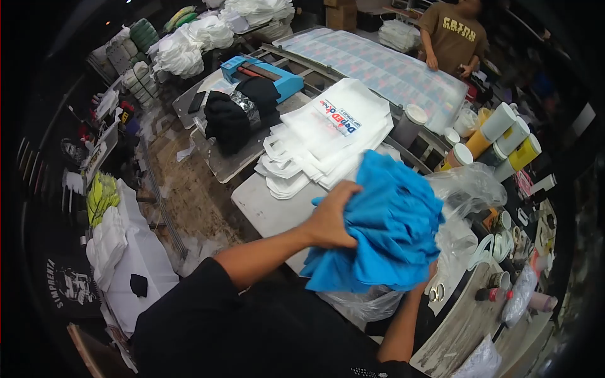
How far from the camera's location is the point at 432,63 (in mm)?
906

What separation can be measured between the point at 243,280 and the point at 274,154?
1.649 ft

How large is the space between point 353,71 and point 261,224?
37.67 inches

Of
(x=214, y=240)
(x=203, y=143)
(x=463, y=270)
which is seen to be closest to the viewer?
(x=463, y=270)

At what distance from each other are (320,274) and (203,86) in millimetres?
1267

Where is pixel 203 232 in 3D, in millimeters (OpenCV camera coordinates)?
(-960, 395, 1448)

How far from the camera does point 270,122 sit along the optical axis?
0.747 m

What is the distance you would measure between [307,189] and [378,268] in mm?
439

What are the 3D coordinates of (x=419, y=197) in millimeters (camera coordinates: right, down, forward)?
(167, 17, 277)

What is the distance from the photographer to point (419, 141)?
1.437m

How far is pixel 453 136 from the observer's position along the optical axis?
76.4 centimetres

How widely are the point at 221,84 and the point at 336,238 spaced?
1.123m

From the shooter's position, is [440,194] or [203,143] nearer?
[440,194]

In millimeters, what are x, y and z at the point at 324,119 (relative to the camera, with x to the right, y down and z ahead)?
(45, -286, 784)

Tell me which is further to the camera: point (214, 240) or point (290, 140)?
point (214, 240)

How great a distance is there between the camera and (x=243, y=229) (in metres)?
1.479

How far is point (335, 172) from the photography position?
2.176 feet

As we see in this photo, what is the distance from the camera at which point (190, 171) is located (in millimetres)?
1727

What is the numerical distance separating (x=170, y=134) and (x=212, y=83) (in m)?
1.692

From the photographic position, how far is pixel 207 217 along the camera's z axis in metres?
1.510

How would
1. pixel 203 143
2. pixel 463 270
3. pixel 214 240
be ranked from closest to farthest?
1. pixel 463 270
2. pixel 203 143
3. pixel 214 240

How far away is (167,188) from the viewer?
1.626 meters

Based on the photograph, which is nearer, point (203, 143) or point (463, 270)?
point (463, 270)
